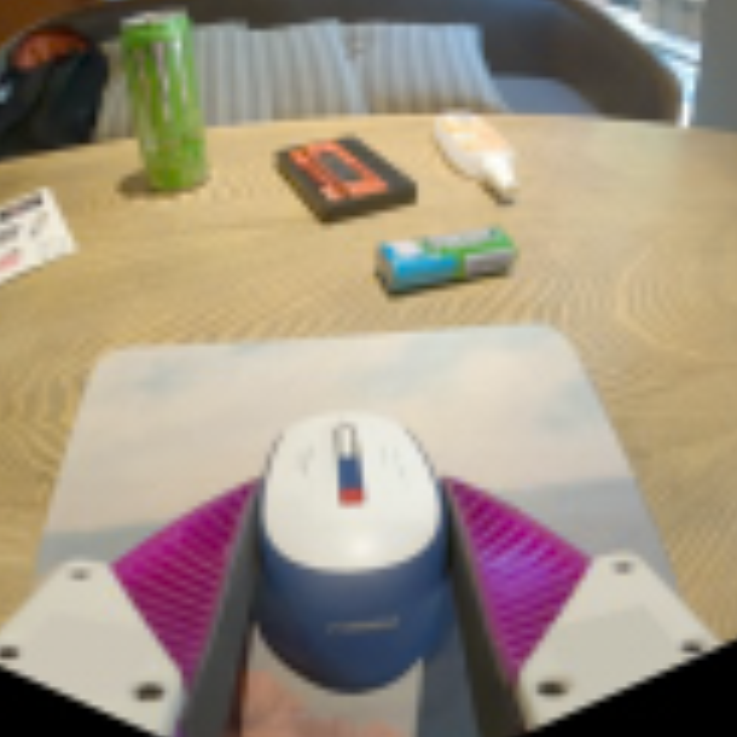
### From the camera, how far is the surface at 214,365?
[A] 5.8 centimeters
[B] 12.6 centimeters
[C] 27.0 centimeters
[C]

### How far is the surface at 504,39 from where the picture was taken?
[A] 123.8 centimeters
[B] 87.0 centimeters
[A]

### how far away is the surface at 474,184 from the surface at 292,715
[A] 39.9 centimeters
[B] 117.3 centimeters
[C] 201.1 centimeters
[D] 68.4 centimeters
[A]

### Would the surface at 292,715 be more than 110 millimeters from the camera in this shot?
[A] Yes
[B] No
[A]

